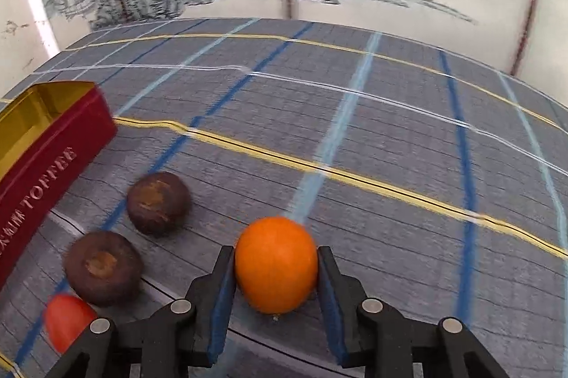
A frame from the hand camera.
**2.3 inches wide hole, the smooth round orange fruit at 275,254 pass or not
Write 1 for yes and 0 for no.**
1

**How far do you reckon the smooth round orange fruit at 275,254 is from the red tomato-like fruit at 66,317 in inches?**
about 3.8 inches

**Find the depth of the smooth round orange fruit at 275,254. I need it in inches.**
about 3.8 inches

